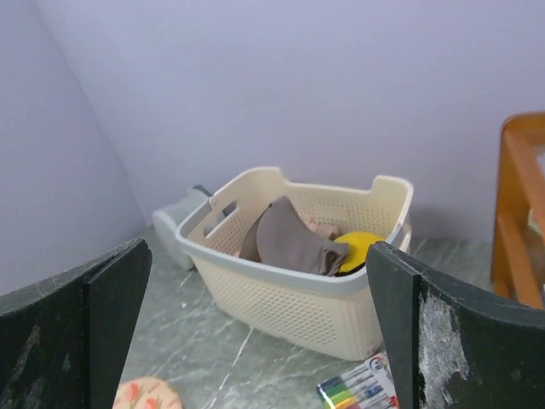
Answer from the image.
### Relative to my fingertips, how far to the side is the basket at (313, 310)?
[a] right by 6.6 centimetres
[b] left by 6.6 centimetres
a

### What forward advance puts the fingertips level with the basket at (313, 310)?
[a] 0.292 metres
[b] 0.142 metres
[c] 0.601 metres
b

